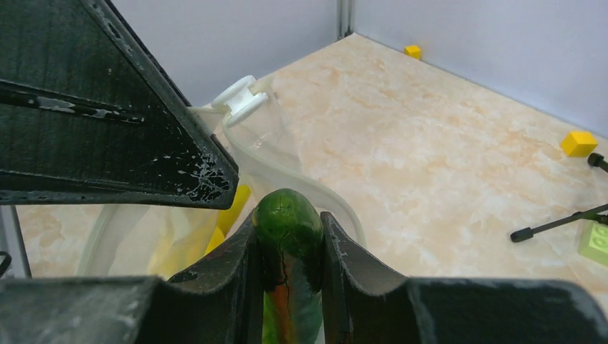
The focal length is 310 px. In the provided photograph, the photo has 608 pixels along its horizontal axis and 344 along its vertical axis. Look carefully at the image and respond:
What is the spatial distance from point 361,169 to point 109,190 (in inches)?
14.96

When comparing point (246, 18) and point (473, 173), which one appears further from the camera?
point (246, 18)

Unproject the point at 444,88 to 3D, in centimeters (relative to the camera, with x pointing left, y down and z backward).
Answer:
(-25.3, -15.4, -55.5)

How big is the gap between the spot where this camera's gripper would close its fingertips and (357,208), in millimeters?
257

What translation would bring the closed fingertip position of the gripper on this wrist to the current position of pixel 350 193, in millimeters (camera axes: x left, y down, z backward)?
(-66, 6, -263)

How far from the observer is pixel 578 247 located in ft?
1.117

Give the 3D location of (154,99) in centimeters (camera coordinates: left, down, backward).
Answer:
(4.0, -2.0, -8.2)

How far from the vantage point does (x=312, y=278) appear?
0.115 meters

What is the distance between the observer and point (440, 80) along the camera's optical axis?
1.873 feet

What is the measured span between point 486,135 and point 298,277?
0.464m

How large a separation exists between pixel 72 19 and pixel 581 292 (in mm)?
102

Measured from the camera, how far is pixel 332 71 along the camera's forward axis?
2.013ft

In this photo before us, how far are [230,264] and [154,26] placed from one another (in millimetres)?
539

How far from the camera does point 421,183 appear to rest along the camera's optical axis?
415mm

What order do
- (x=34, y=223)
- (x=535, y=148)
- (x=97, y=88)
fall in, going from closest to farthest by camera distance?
(x=97, y=88), (x=34, y=223), (x=535, y=148)

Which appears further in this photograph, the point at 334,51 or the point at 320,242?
the point at 334,51

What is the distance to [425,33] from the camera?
24.22 inches

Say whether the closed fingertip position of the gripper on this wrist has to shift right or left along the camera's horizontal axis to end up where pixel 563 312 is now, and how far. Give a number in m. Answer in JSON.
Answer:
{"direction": "right", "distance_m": 0.030}

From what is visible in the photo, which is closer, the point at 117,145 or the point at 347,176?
the point at 117,145

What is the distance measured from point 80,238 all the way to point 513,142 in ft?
2.007

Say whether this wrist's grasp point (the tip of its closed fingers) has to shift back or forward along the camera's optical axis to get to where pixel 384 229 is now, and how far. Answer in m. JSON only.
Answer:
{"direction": "forward", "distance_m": 0.224}

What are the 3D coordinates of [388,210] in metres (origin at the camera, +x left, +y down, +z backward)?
(-0.106, 0.046, -0.391)

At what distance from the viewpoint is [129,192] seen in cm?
8.6

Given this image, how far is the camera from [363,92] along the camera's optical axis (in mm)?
561

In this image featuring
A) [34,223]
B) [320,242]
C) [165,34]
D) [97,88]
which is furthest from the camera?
[165,34]

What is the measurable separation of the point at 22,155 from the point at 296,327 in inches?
4.24

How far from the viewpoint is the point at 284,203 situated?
0.352 feet
